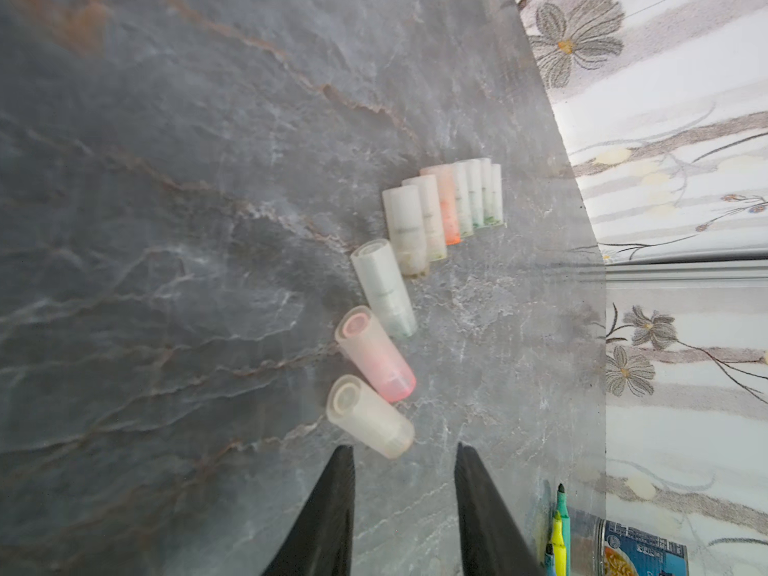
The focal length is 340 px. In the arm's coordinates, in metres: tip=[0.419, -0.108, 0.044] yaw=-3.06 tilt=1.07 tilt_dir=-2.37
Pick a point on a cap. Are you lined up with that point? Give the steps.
Cap: pixel (357, 410)
Going straight down, the gripper lands at: (318, 437)
Offset right in the image ≈ 0.009 m
Offset up in the image ≈ 0.007 m
Image right, in the arm's axes = (cos(yaw), sin(yaw)) = (cos(-3.06), sin(-3.06)) = (-0.997, -0.082)
Image up, in the arm's axes = (-sin(yaw), cos(yaw)) = (0.082, -0.997)
Move = offset right × image right + offset up × image up = 0.009 × (-0.997, -0.082) + 0.007 × (0.082, -0.997) = (-0.008, -0.008) m
Target = tip + move = (0.419, -0.108) + (-0.008, -0.008) = (0.411, -0.116) m
Distance to move = √((-0.008)² + (-0.008)²) = 0.011 m
Lined up (within 0.02 m)? 0.011 < 0.02, so yes
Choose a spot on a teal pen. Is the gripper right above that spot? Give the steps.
Teal pen: pixel (562, 497)
Going straight down, the gripper lands at: (318, 437)
Offset right in the image ≈ 0.299 m
Offset up in the image ≈ -0.132 m
Image right, in the arm's axes = (cos(yaw), sin(yaw)) = (cos(-3.06), sin(-3.06)) = (-0.997, -0.082)
Image up, in the arm's axes = (-sin(yaw), cos(yaw)) = (0.082, -0.997)
Move = offset right × image right + offset up × image up = 0.299 × (-0.997, -0.082) + (-0.132) × (0.082, -0.997) = (-0.309, 0.107) m
Target = tip + move = (0.419, -0.108) + (-0.309, 0.107) = (0.110, -0.001) m
Distance to move = √((-0.309)² + 0.107²) = 0.327 m
Lined up (within 0.02 m)? 0.327 ≥ 0.02, so no
